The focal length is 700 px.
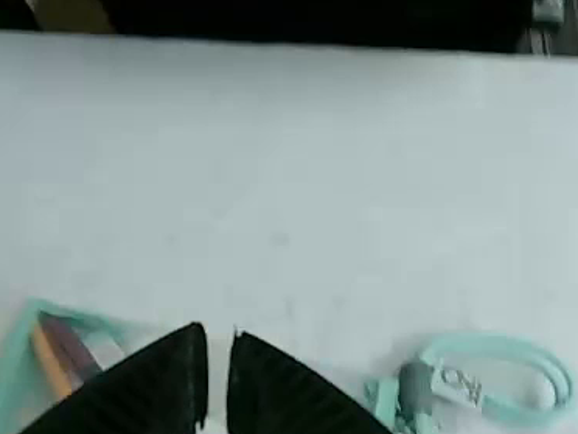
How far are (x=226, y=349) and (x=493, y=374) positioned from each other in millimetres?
151

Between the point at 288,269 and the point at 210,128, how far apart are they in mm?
123

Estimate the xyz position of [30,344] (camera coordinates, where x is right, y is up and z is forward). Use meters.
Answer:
(-0.146, -0.072, 0.387)

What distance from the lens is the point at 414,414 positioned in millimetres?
370

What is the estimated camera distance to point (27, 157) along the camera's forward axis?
48.2 centimetres

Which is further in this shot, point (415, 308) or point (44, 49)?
point (44, 49)

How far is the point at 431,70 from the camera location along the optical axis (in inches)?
19.93

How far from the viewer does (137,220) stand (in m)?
0.45

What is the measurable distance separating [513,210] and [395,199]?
7.3 cm

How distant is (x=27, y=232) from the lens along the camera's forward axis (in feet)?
1.48

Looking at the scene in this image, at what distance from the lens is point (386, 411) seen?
1.234 feet

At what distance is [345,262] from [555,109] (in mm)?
182

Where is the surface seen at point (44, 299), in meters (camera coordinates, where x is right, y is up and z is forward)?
(-0.152, -0.051, 0.427)

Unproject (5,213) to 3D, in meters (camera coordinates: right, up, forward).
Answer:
(-0.189, 0.002, 0.459)

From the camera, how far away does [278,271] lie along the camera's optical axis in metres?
0.43

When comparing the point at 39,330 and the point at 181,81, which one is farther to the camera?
the point at 181,81

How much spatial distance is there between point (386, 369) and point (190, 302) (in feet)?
0.40

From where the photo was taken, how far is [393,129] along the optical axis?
0.48 m

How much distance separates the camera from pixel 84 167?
47.6 cm

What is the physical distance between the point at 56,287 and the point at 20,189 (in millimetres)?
82
